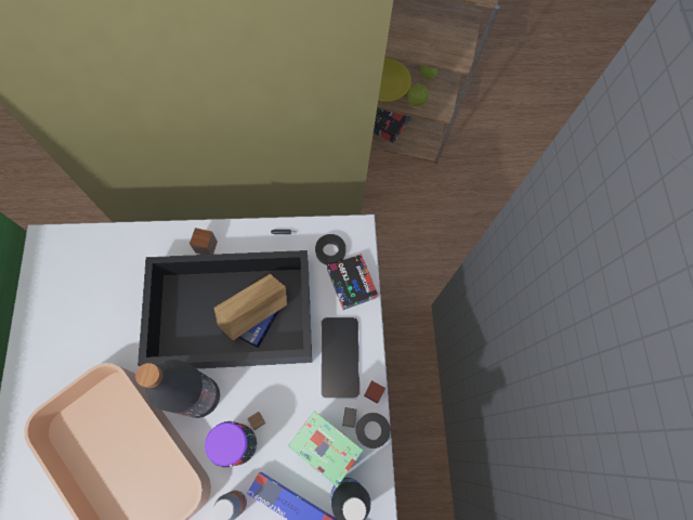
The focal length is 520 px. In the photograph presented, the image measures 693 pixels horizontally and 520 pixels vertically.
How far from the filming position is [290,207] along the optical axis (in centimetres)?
150.1

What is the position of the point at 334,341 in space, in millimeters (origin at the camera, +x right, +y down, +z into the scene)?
(-24, 156, 1001)

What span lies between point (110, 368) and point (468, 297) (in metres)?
0.897

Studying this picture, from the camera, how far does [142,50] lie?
35.20 inches

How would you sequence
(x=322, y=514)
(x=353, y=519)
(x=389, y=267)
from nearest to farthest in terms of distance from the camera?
(x=353, y=519), (x=322, y=514), (x=389, y=267)

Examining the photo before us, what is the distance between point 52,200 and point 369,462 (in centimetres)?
165.2

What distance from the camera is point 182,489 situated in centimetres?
90.9

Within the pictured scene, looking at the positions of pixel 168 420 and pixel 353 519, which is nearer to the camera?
pixel 353 519

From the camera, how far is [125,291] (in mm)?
1027

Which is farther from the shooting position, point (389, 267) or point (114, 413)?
point (389, 267)

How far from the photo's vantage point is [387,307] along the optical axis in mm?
1885

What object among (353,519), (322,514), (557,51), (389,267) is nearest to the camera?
(353,519)

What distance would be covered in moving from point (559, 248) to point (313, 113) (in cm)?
55.2

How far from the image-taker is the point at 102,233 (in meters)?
1.066

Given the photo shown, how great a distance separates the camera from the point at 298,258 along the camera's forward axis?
3.254ft

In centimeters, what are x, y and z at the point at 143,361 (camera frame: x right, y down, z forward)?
(-35.2, 17.6, 91.0)

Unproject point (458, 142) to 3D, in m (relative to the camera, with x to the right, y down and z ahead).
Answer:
(0.455, -0.477, 2.130)

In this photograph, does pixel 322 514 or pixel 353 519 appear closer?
pixel 353 519

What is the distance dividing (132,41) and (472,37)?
3.705ft

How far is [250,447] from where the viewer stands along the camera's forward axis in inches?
33.90

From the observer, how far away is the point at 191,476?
36.09 inches

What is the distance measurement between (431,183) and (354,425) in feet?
4.319

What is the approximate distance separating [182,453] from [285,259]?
14.87 inches
